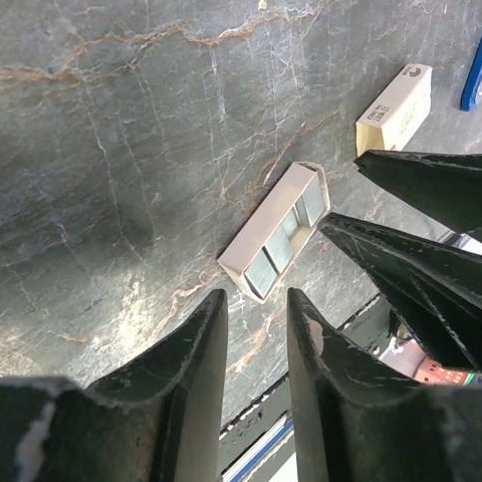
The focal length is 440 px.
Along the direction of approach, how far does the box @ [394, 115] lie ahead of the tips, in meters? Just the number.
0.104

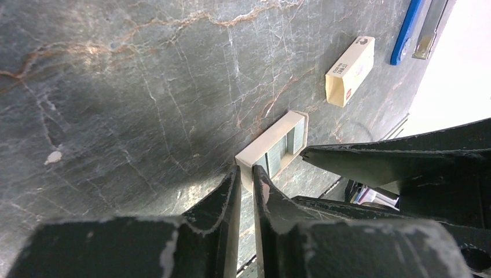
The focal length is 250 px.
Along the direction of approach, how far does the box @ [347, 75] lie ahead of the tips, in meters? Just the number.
0.077

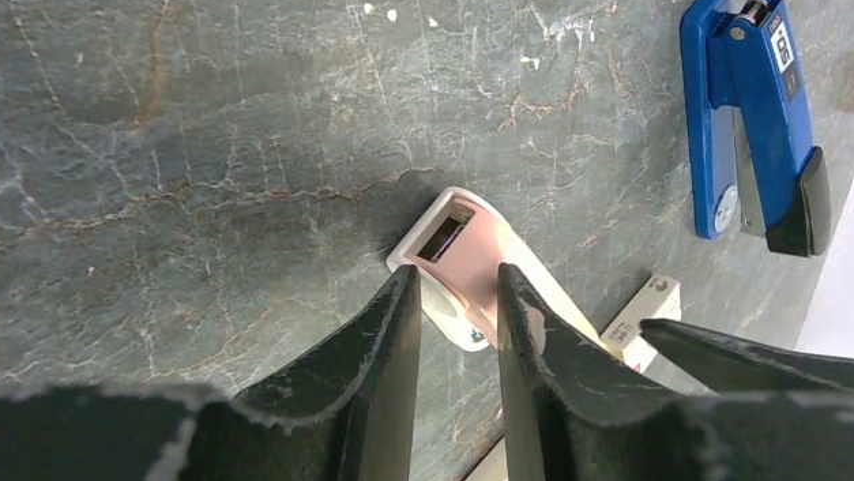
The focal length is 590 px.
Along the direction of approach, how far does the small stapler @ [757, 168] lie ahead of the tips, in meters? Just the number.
0.110

